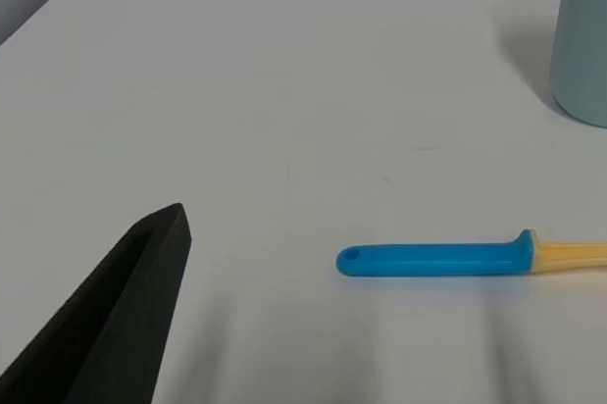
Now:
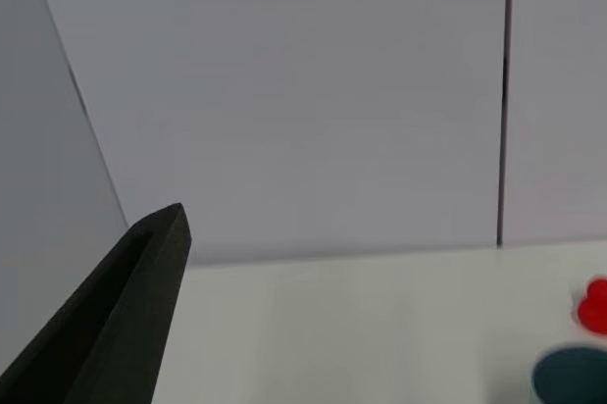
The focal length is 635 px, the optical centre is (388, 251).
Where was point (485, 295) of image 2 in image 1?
out of view
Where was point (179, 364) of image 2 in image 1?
[123, 5]
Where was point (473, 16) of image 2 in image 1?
out of view
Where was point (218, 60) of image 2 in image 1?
out of view
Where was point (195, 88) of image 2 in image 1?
out of view
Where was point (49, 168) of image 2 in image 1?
out of view
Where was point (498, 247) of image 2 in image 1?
out of view
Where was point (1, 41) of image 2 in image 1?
out of view
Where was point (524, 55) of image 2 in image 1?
out of view
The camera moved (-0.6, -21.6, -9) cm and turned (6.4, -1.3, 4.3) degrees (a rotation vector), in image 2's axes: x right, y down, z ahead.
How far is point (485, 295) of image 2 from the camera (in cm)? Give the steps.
Same point in image 1: out of view, so can't triangulate
Depth by eye ≈ 62.2 cm
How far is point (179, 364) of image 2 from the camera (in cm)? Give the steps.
Same point in image 1: (123, 5)
Lens distortion: small
Without the rotation = (123, 5) rotated by (-6.4, 1.3, -4.3) degrees = (134, 104)
Shift in y = 104 − 364 = -260 px
Pixels from centre = 104 − 251 = -147 px
Depth = (focal length × move down − pixels from centre × move ahead) / shift = (635 × (-21.6) − (-147) × (-9)) / (-260) = (-13716 − 1323) / (-260) = -15039 / (-260) = 57.8 cm
